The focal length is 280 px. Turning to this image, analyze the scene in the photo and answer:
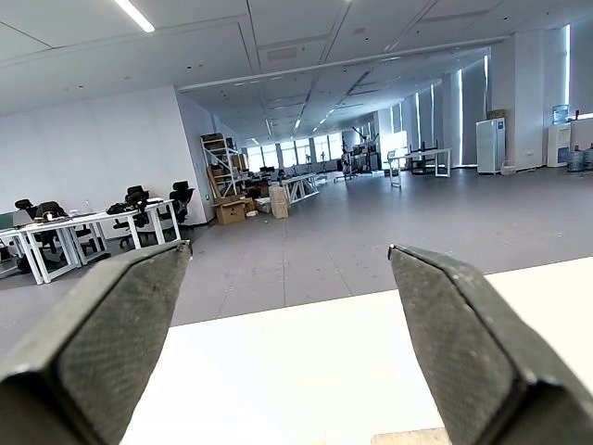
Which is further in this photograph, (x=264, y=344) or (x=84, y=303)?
(x=264, y=344)

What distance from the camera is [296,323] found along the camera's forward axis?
0.415m

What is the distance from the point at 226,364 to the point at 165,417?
83mm

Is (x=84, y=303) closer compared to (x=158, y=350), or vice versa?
(x=84, y=303)

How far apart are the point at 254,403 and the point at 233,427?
2.9cm

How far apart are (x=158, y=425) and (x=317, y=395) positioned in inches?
6.36

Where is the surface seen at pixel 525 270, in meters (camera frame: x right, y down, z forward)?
(0.373, 0.053, 0.457)

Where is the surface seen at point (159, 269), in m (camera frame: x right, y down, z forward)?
(-0.038, 0.009, 0.078)

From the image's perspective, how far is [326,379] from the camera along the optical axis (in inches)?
11.99

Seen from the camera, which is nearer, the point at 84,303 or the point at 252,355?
the point at 84,303

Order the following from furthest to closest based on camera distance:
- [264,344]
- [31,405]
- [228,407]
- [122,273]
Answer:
[264,344]
[228,407]
[122,273]
[31,405]

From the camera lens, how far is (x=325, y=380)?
0.995 ft

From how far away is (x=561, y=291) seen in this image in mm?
391

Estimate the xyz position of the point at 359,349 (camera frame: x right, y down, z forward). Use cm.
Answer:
(7.6, 13.6, 34.3)

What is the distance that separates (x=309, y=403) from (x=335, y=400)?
2.6 centimetres

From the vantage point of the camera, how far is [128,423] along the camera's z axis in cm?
6.6

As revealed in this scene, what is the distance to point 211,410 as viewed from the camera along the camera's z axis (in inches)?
11.37

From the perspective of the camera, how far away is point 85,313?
5.4 centimetres

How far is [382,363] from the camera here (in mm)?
315

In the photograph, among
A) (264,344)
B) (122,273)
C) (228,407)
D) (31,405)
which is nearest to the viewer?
(31,405)

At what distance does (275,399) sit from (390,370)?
0.126 m

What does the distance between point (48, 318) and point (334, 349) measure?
33.3 cm

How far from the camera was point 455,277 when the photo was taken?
2.53 inches
